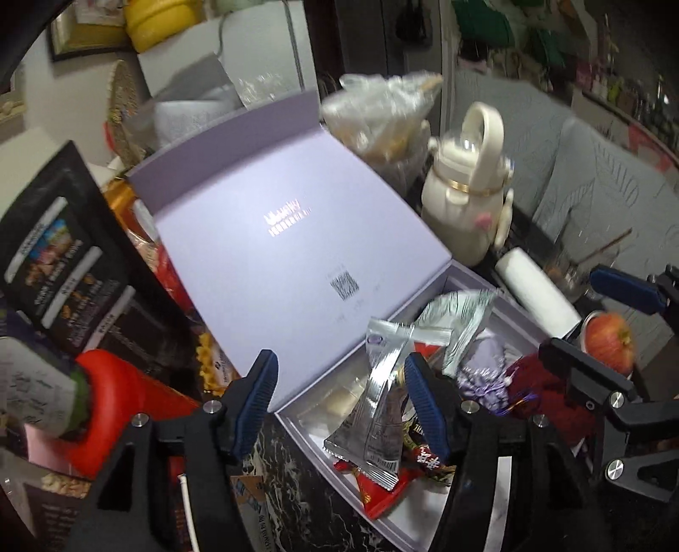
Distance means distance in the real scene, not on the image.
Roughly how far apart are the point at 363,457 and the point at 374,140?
0.317 meters

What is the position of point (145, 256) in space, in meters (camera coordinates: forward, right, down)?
(0.286, -0.266, -0.042)

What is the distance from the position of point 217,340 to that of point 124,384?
86 mm

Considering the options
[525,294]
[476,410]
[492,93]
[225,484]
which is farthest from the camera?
[492,93]

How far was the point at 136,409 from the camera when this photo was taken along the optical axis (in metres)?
0.116

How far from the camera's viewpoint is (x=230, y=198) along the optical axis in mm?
229

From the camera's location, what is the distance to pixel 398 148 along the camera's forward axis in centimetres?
30.8

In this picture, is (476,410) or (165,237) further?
(165,237)

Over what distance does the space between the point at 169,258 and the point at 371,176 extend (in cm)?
22.3

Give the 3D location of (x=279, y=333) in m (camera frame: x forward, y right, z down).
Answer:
(0.201, -0.047, 0.037)

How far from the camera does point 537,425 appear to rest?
2.29 inches

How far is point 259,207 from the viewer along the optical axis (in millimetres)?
231

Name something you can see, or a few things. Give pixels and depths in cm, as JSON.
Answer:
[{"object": "silver packet", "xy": [383, 382], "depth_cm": 16.4}]

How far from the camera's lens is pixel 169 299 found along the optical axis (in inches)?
8.74

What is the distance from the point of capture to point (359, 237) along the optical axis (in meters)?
0.238

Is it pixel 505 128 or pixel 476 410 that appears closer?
pixel 476 410

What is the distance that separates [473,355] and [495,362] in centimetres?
2.2

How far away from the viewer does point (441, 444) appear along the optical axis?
0.065 metres
